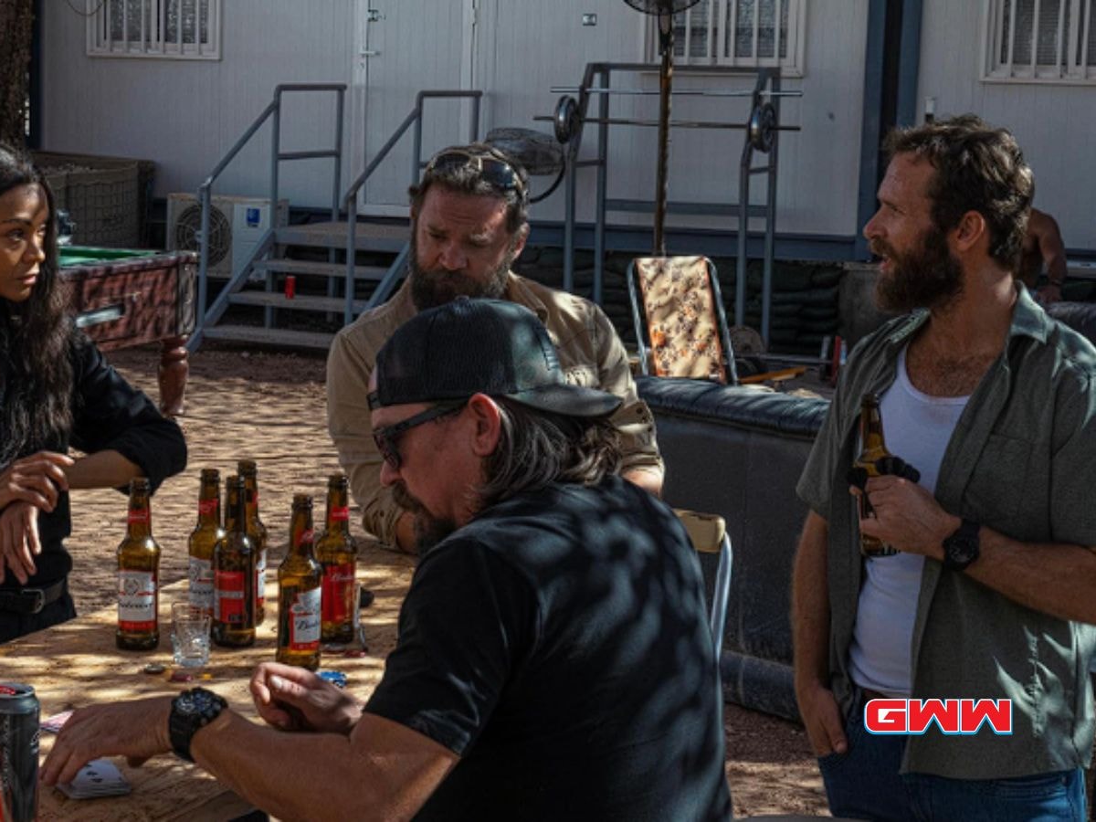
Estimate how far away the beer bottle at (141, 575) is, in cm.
406.6
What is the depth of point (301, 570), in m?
3.920
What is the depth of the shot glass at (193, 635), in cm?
398.6
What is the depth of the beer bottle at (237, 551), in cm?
411.3
